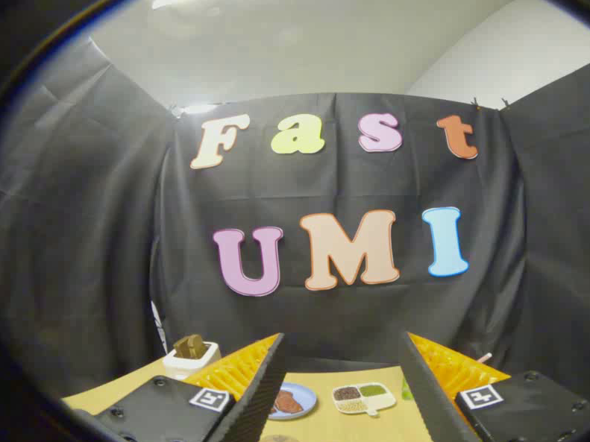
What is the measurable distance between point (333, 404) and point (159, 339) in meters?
0.93

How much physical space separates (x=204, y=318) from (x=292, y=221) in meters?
0.61

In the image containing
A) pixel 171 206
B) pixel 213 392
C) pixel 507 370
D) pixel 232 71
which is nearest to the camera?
pixel 213 392

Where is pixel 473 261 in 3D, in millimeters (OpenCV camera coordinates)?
(641, 164, 705)

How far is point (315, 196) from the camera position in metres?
0.92

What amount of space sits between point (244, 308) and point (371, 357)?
0.55 meters

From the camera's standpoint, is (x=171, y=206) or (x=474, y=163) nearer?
(x=474, y=163)

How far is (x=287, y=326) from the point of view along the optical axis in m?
0.85

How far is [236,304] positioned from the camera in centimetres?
90.9

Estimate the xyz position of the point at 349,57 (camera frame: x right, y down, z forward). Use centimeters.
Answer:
(37.5, -176.5, 174.6)

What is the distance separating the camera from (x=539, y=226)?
22.75 inches

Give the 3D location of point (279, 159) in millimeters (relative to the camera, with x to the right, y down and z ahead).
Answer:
(-74, -291, 995)

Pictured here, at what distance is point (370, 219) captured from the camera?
2.784 feet

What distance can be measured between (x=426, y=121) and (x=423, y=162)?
0.26 m

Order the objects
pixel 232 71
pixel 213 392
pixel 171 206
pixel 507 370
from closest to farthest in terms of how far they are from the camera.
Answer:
pixel 213 392 < pixel 507 370 < pixel 171 206 < pixel 232 71

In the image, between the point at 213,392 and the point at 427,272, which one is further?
the point at 427,272

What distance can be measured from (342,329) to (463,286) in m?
0.49

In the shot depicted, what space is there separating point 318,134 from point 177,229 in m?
0.78

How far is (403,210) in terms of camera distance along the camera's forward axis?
2.736ft

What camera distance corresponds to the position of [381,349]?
29.66 inches

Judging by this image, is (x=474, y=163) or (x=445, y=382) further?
(x=474, y=163)

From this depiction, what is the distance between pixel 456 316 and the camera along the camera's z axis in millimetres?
663

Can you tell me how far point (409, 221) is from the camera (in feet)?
2.70
